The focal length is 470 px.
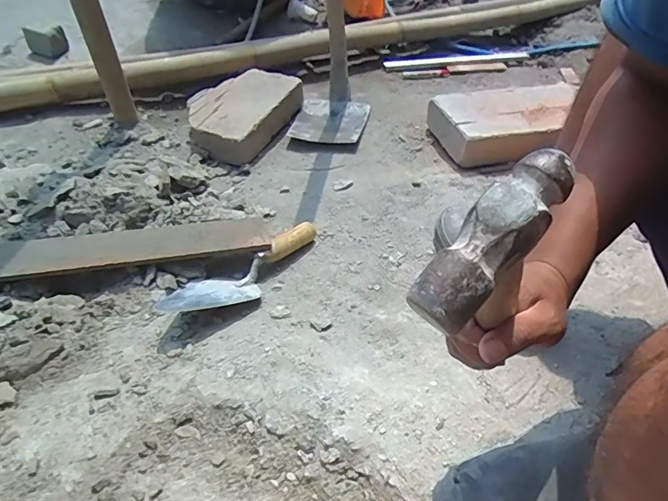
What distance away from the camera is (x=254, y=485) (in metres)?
0.51

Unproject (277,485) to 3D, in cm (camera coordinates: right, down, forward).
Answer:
(-6.1, 25.3, 50.8)

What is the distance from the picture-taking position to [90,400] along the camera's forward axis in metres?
0.56

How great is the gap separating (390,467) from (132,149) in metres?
0.88

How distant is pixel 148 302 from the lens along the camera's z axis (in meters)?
0.68

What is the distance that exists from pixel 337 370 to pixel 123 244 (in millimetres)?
382

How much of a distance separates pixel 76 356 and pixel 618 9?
0.68 meters

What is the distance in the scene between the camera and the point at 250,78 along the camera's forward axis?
3.836 feet

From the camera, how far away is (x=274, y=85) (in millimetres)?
1139

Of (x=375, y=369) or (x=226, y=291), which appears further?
(x=226, y=291)

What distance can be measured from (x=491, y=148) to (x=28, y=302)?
34.61 inches

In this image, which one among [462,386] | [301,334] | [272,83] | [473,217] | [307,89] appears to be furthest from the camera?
[307,89]

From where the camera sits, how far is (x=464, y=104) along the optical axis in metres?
1.06

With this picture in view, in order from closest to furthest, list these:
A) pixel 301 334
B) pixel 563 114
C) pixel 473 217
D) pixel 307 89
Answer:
pixel 473 217 < pixel 301 334 < pixel 563 114 < pixel 307 89

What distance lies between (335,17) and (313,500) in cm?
98.1

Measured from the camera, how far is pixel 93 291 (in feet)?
2.29

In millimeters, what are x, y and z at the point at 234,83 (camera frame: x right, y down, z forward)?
(-242, -406, 1150)

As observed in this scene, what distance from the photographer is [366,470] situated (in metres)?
0.49

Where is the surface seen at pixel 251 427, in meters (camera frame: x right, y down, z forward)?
(-0.095, 0.204, 0.546)

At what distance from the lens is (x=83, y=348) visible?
0.62m

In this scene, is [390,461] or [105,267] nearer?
[390,461]

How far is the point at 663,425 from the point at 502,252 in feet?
0.27
